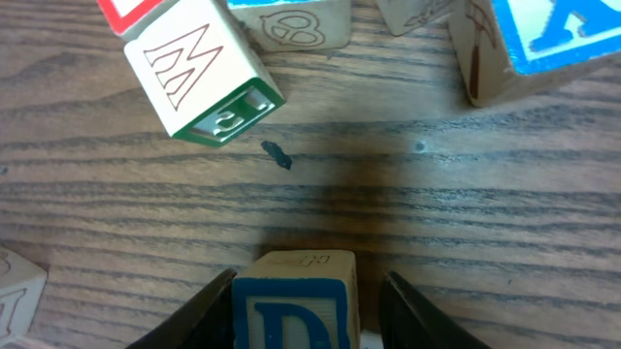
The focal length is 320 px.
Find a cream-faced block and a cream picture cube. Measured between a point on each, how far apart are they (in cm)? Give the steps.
Cream-faced block: pixel (294, 290), depth: about 7.3 cm
Cream picture cube: pixel (199, 69), depth: about 8.0 cm
Offset in the image plane: about 5.9 cm
Depth offset = 8.0 - 7.3 = 0.7 cm
Straight-line distance = sqrt(offset in the image plane^2 + depth offset^2) = sqrt(5.9^2 + 0.7^2) = 5.9 cm
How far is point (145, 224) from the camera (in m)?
0.12
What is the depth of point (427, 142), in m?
0.10
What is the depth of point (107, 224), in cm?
12.2
